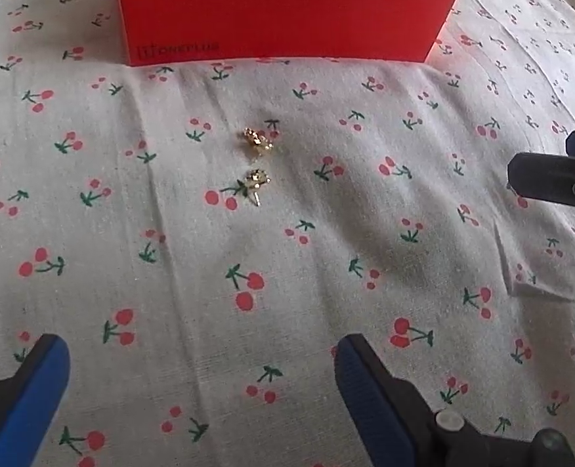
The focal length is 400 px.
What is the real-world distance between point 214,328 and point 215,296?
0.038 feet

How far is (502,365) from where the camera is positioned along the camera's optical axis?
144mm

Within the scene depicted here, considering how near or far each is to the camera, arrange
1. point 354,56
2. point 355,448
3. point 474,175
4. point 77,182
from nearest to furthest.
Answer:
point 355,448, point 77,182, point 474,175, point 354,56

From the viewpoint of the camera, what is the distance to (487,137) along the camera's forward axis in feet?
0.671

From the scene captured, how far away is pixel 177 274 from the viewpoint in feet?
0.454

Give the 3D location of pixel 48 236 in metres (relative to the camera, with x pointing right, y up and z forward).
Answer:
(-0.089, -0.001, 0.132)

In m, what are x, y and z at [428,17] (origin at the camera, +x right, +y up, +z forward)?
(0.085, 0.119, 0.195)

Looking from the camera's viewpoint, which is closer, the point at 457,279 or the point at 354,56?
the point at 457,279

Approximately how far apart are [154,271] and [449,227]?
0.126m

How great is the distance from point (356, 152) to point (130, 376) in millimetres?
132

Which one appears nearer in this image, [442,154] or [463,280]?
[463,280]

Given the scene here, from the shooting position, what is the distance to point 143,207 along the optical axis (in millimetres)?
146

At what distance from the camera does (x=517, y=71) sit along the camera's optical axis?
246mm

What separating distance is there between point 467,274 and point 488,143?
0.281 ft

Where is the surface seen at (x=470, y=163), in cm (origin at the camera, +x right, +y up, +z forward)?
(9.7, 3.5, 19.4)

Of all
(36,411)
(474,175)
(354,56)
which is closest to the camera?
(36,411)

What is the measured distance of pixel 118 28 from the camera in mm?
191

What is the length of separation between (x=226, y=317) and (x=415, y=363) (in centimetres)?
7.2

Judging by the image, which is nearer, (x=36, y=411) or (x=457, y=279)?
(x=36, y=411)

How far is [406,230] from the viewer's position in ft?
0.548

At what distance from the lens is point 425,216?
0.565 ft

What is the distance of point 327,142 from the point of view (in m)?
0.180

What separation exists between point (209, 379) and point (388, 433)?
65mm
